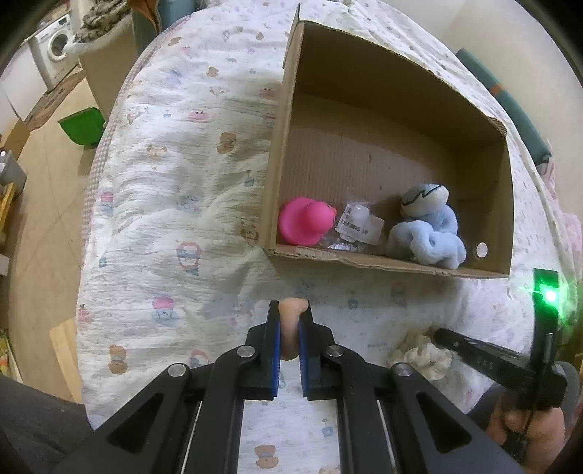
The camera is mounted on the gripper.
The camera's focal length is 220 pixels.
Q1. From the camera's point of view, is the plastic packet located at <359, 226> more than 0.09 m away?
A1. yes

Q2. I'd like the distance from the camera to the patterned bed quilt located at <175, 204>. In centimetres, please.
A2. about 19.6 cm

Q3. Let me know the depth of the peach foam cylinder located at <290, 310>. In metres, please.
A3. about 0.111 m

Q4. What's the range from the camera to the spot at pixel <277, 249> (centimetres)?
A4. about 11.6 cm

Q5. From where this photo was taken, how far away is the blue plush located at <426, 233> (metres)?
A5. about 0.158 m

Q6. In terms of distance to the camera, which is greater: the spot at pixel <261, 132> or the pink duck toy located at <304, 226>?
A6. the spot at pixel <261, 132>

